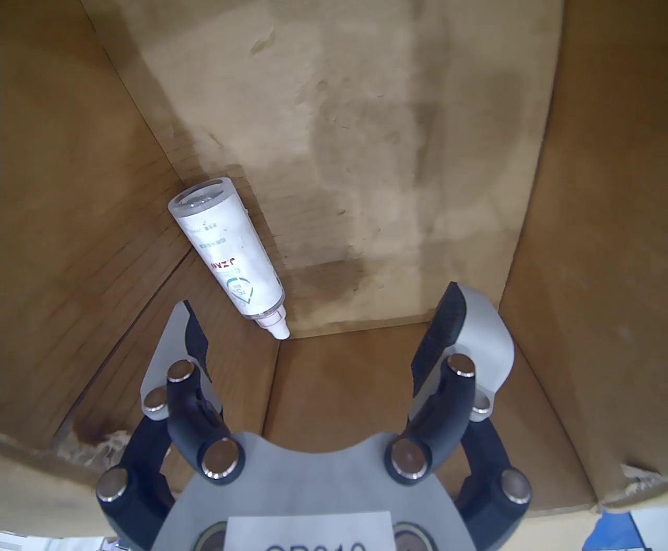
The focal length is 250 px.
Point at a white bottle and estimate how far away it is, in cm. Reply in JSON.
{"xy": [229, 255], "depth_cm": 16.4}
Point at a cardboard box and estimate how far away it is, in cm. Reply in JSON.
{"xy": [78, 182], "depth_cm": 10.4}
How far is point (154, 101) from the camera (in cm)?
13.4
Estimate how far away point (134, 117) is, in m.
0.136
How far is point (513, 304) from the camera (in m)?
0.197
